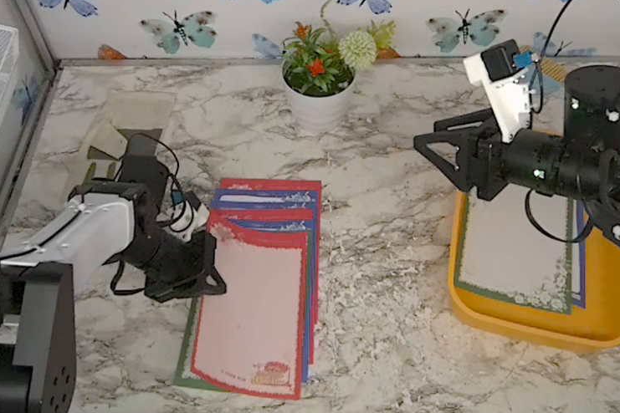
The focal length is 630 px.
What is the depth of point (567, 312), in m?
0.901
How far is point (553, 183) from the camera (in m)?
0.598
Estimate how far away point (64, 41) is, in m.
1.235
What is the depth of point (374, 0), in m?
1.173
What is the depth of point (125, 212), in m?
0.654
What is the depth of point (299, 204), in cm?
103.2
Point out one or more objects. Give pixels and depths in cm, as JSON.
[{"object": "potted flower plant", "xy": [320, 67], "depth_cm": 101.2}]
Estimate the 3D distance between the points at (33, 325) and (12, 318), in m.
0.054
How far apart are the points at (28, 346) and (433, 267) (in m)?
0.636
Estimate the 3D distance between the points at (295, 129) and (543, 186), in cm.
59.3
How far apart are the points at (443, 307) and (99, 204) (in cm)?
52.3
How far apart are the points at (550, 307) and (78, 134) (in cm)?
83.3
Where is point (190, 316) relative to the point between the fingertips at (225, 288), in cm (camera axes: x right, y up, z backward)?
-5.1, -4.1, -0.7
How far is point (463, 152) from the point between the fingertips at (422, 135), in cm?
8.2
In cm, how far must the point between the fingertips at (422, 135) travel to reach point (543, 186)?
14.4
